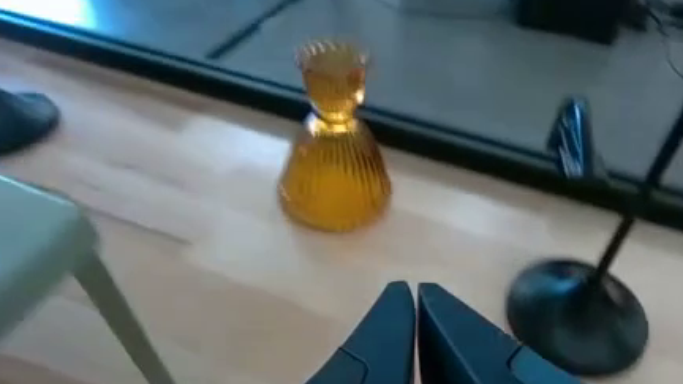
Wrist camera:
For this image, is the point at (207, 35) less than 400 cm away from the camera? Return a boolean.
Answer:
true
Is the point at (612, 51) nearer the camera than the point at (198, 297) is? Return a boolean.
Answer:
false
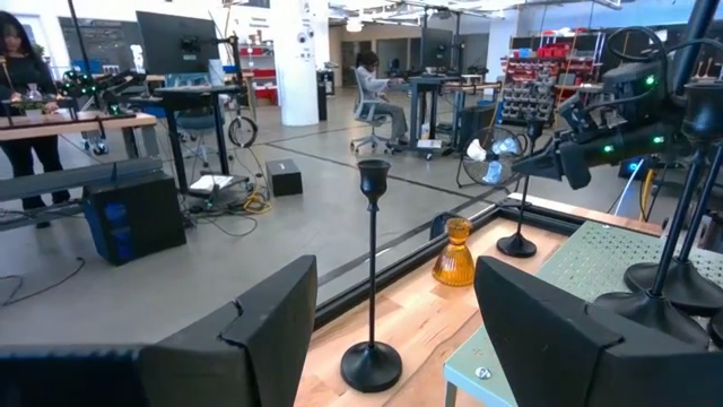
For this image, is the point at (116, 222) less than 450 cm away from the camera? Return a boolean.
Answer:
true
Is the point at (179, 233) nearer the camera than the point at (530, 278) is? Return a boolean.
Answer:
false
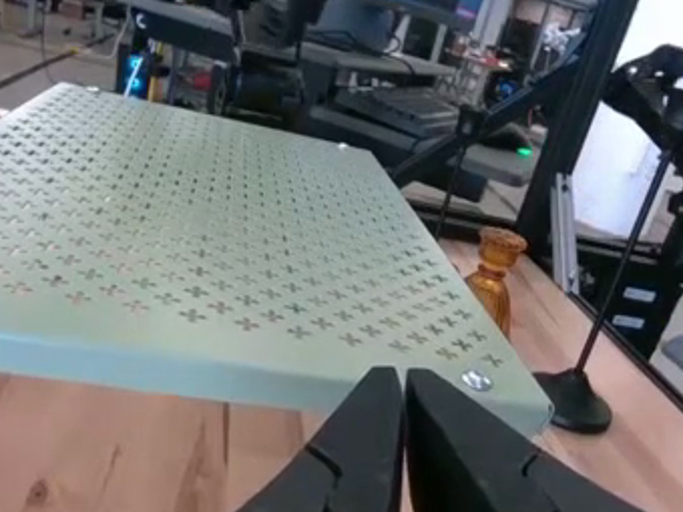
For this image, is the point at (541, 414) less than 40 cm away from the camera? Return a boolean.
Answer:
true
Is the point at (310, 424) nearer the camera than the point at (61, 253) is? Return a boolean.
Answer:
false
